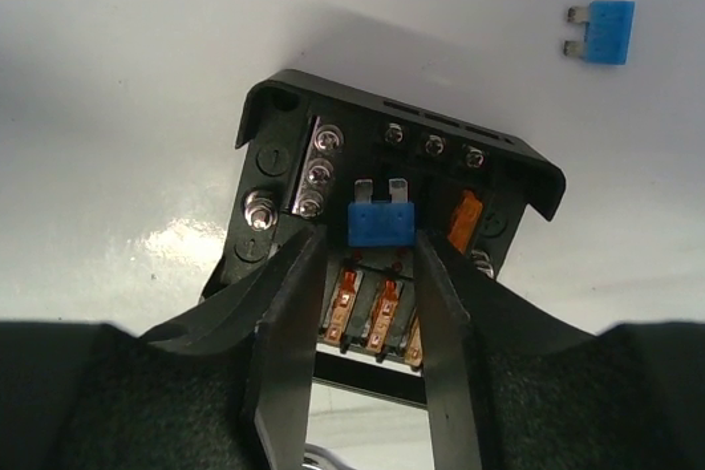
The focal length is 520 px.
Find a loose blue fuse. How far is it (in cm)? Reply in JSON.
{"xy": [607, 31], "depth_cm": 15.7}
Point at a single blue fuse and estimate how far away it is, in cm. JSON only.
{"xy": [381, 225], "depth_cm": 14.8}
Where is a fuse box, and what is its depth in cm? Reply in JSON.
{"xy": [284, 134], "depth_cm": 15.0}
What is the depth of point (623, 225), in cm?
18.0
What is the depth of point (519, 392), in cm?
4.9
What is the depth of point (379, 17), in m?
0.158
